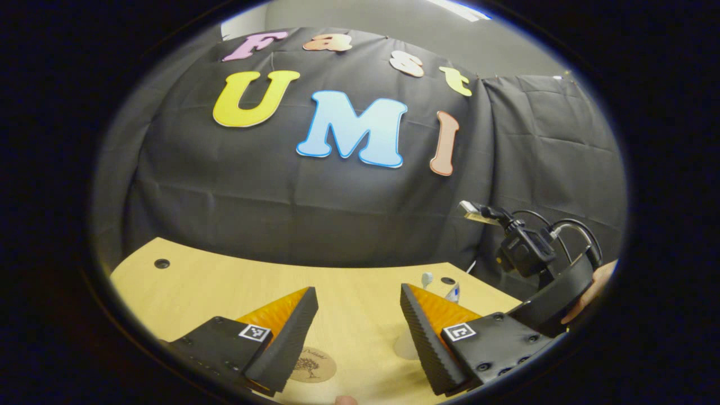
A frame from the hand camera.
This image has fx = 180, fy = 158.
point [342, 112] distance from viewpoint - 24 inches
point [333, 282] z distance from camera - 18 inches
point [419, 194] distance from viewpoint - 29 inches
